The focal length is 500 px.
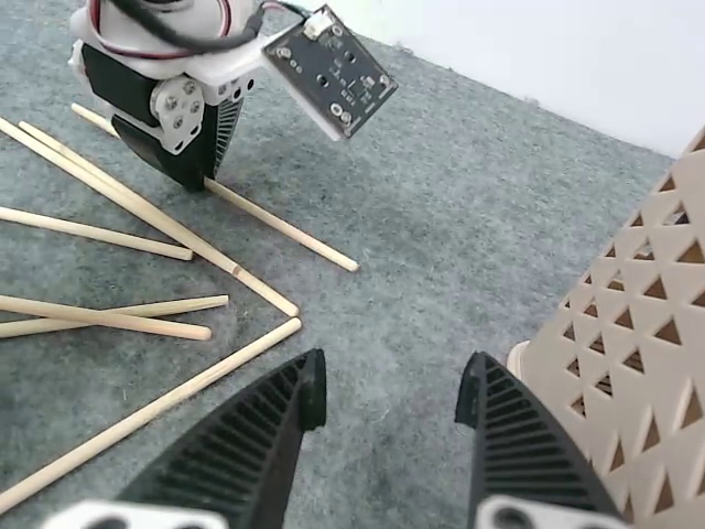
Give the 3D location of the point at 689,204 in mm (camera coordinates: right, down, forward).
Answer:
(107, -18, 157)

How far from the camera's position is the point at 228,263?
26.0cm

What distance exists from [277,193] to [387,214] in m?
0.07

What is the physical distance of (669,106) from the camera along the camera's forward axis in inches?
16.73

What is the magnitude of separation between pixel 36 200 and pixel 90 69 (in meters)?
0.09

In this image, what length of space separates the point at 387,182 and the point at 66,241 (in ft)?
0.63

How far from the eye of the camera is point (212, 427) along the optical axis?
0.317 feet

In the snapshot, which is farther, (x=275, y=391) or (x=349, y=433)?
(x=349, y=433)

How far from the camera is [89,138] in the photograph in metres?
0.31

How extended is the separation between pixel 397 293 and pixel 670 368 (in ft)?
0.49

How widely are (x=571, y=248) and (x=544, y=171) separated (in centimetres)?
7.4

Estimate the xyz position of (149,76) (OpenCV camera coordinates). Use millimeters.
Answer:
(-81, -76, 205)

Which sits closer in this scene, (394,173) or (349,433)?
(349,433)

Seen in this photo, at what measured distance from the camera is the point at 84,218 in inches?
10.42

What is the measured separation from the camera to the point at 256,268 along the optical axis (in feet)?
0.88

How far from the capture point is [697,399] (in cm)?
12.8

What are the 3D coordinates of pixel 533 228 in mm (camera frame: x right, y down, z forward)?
(123, -22, 330)

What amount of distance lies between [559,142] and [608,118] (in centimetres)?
9.3

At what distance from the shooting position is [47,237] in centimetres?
25.4

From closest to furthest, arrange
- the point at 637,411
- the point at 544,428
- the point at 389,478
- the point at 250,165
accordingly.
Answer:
the point at 544,428, the point at 637,411, the point at 389,478, the point at 250,165

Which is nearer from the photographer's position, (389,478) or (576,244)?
(389,478)

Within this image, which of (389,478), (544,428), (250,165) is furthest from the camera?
(250,165)

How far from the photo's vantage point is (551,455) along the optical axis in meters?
0.10
